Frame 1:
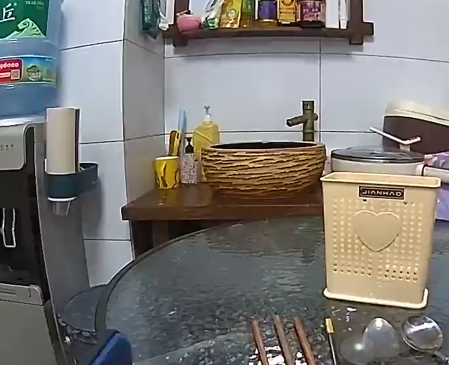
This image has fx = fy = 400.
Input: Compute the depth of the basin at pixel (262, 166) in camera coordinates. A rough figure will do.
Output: ~1095 millimeters
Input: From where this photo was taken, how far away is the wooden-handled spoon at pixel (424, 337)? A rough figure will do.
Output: ~346 millimeters
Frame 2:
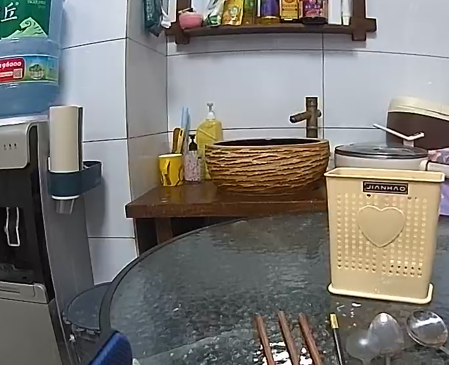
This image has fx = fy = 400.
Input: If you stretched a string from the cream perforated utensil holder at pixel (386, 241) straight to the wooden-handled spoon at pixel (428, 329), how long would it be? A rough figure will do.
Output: ~128 millimeters
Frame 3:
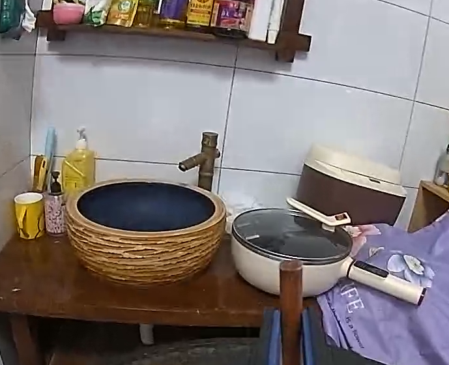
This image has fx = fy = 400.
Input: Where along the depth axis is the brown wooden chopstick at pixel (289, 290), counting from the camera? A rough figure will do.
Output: ~113 millimeters
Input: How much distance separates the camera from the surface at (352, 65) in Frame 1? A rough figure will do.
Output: ~1431 millimeters
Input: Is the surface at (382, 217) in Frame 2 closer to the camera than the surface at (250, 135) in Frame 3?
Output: yes
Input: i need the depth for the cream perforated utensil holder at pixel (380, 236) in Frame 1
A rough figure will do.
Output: ~446 millimeters
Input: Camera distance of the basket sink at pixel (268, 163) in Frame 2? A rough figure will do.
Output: ~1091 millimeters
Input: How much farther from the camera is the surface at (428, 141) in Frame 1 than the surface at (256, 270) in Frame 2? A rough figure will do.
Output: 585 millimeters
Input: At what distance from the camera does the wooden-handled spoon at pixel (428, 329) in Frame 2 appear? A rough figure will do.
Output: ~346 millimeters
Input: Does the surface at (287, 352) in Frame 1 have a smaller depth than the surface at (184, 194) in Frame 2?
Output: yes
